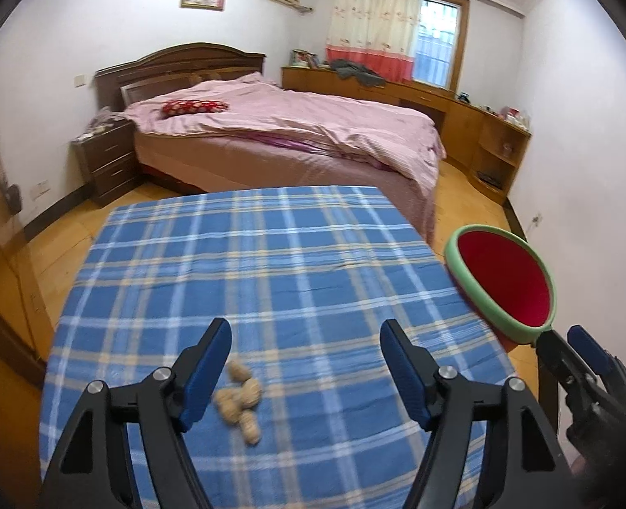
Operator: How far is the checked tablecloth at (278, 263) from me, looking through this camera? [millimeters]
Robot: 331 millimeters
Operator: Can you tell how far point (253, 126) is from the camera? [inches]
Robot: 41.3 inches
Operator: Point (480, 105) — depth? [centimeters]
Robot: 234.3 centimeters
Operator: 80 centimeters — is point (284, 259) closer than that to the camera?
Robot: yes
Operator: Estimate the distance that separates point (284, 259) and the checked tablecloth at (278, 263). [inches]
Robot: 0.4 inches
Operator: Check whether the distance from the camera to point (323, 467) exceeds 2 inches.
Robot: yes
